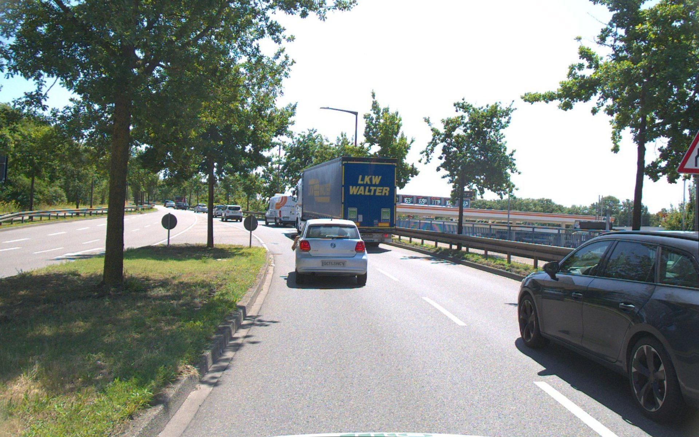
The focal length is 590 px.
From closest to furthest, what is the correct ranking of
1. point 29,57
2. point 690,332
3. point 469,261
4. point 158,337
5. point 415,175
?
point 690,332
point 158,337
point 29,57
point 469,261
point 415,175

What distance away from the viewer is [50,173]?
173 feet

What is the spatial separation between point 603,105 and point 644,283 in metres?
8.78

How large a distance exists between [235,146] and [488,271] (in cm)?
1004

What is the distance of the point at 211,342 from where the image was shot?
645 centimetres

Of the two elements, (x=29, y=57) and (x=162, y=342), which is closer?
(x=162, y=342)

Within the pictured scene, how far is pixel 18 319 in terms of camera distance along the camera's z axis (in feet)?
25.5

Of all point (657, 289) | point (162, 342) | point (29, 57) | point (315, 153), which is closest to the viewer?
point (657, 289)

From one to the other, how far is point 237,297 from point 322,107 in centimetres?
3384

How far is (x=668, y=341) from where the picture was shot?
15.0 feet

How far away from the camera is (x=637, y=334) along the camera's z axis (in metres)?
4.98

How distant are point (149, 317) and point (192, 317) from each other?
647 millimetres

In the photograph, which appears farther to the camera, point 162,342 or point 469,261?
point 469,261

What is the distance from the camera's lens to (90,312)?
8.42 metres

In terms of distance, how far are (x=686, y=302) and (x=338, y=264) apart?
8.97m

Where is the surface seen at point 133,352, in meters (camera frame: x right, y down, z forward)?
(-2.15, 1.27, 5.69)

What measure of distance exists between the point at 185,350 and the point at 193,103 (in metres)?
6.62

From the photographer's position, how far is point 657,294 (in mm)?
4789

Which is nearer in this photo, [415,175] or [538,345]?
[538,345]

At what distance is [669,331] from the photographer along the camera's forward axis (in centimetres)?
453

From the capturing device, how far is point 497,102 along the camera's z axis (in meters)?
25.0

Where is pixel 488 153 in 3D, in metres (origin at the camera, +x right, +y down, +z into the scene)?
(5.37, -2.34, 23.61)

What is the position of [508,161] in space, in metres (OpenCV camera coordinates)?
(5.92, -1.97, 22.65)
